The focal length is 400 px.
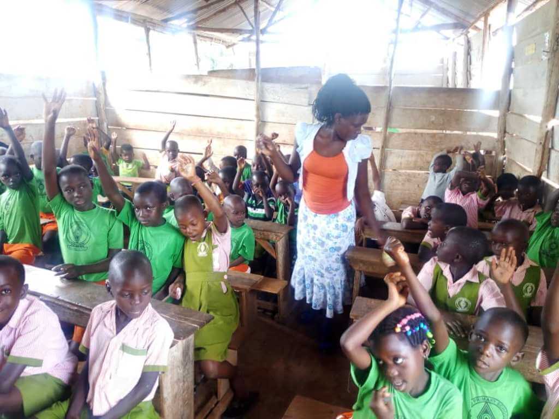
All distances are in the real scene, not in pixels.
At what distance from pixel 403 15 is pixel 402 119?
16.7ft

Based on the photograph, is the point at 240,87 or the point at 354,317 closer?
the point at 354,317

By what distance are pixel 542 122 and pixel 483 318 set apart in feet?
8.96

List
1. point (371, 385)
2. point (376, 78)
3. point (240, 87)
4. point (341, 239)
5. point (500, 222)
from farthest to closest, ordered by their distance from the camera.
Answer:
point (376, 78) > point (240, 87) > point (341, 239) > point (500, 222) > point (371, 385)

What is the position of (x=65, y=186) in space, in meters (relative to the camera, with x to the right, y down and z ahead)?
(-1.21, -0.13, 2.24)

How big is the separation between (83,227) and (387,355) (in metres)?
1.84

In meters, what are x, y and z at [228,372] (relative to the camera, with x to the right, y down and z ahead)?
(-0.28, 0.89, 2.16)

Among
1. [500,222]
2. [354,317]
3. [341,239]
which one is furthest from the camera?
[341,239]

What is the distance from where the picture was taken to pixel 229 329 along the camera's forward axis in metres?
2.18

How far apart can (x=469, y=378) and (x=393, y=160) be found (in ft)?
15.3

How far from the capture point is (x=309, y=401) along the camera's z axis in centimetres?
184

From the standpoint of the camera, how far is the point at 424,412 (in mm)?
1353

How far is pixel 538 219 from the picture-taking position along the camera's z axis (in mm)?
2664

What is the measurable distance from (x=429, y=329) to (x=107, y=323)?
1.26m

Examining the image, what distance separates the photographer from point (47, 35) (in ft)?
19.1

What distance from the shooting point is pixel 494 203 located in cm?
366

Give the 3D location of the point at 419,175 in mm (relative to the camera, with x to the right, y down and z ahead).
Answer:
(2039, -497, 5781)

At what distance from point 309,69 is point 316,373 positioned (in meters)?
5.00

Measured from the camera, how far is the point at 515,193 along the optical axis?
3678 millimetres

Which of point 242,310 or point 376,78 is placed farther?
point 376,78

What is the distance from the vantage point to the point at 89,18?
19.7 feet

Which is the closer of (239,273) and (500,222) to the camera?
(500,222)

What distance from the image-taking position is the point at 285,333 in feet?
10.6
